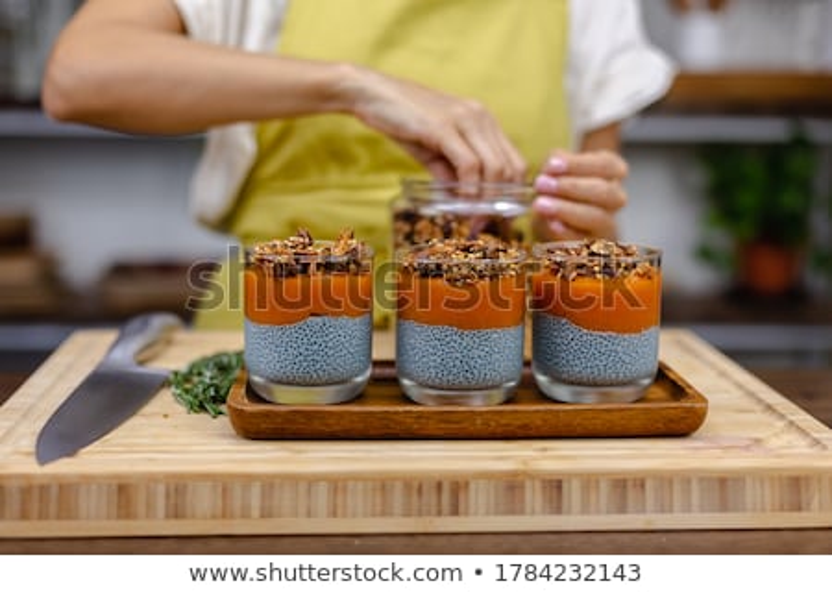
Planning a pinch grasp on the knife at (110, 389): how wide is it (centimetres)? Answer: 3.9 centimeters.
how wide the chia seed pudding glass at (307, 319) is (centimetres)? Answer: 7.8 centimeters.
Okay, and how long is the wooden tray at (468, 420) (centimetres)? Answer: 28.9 centimeters.
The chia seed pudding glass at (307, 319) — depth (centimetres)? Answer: 108.5 centimeters.
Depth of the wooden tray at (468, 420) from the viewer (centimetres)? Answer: 108.1 centimeters.
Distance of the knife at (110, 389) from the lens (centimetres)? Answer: 117.8 centimeters.
